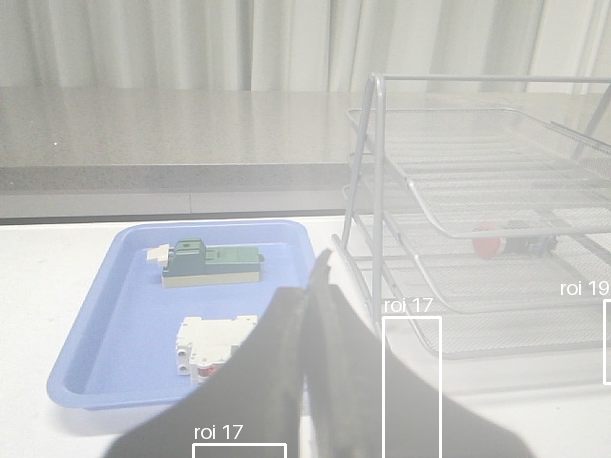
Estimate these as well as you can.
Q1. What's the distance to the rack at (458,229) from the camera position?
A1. Approximately 0.425 metres

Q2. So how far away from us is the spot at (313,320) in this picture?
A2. Approximately 0.107 metres

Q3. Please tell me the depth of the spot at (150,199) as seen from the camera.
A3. Approximately 0.736 metres

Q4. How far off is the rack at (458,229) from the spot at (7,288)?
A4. Approximately 0.524 metres

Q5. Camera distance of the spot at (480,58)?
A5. Approximately 1.331 metres

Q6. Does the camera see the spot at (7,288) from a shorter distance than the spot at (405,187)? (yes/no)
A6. No

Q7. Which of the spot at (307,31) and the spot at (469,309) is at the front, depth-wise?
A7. The spot at (469,309)

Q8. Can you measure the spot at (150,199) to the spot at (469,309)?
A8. Approximately 0.521 metres

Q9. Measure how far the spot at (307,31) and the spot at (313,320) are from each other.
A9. Approximately 1.219 metres

